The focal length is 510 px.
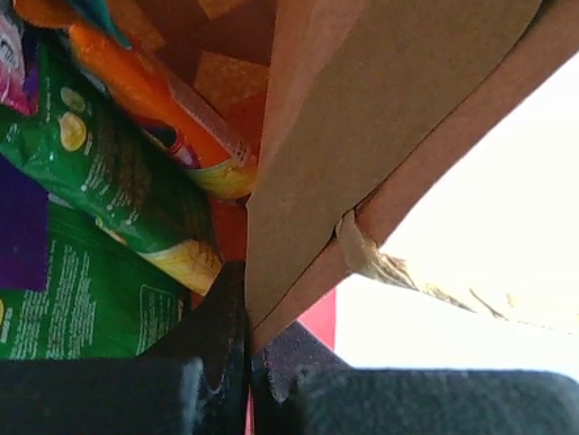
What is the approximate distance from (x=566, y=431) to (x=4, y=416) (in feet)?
0.116

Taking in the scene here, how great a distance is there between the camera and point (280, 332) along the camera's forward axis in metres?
0.093

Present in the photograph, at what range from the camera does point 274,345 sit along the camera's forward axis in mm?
89

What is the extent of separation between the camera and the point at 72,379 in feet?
0.107

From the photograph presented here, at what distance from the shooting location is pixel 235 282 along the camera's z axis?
0.128 metres

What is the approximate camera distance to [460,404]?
3.4 centimetres

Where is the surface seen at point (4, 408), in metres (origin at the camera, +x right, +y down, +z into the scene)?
(-0.018, 0.012, 0.031)

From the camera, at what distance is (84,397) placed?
0.032 m

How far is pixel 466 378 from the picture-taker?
0.116 ft

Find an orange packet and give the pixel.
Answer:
[163, 105]

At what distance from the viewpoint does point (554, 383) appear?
0.118 feet

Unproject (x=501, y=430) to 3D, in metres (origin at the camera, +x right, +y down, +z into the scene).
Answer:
(0.013, 0.013, 0.033)
